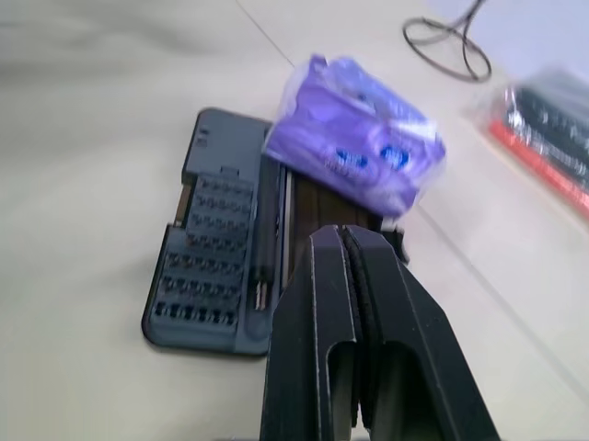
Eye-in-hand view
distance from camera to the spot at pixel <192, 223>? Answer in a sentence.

The range from the camera to the spot at pixel <192, 223> is 9.9 inches.

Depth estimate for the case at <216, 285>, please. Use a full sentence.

The distance from the camera to the case at <216, 285> comes out to 9.0 inches.

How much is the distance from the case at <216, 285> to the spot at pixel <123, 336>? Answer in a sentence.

A string stretched from the case at <216, 285> to the spot at pixel <123, 336> would measure 2.3 inches.

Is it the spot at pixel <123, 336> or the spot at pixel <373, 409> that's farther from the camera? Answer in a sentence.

Of the two, the spot at pixel <123, 336> and the spot at pixel <373, 409>, the farther is the spot at pixel <123, 336>.

